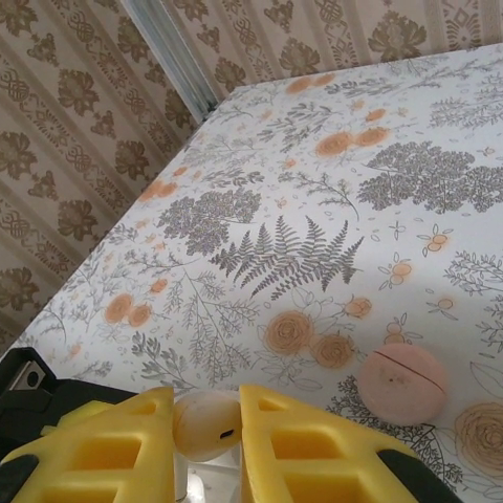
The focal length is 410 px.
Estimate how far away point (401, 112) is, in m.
0.433
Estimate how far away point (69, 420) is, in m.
0.131
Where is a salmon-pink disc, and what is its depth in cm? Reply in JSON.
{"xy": [402, 383], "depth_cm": 23.7}
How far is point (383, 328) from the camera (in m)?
0.288
